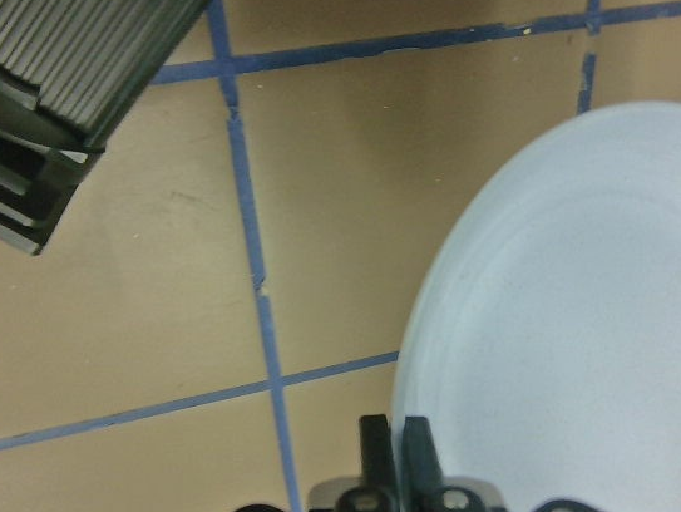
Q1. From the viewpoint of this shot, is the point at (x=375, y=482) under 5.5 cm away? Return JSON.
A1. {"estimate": false}

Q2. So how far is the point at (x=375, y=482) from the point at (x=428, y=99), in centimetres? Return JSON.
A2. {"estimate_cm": 29.6}

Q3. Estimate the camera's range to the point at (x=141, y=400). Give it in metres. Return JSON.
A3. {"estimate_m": 0.429}

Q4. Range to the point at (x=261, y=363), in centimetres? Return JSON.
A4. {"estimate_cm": 43.8}

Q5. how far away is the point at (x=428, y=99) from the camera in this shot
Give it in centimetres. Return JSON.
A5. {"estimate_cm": 37.4}

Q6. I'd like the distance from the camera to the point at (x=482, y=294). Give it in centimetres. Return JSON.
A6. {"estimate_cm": 18.2}

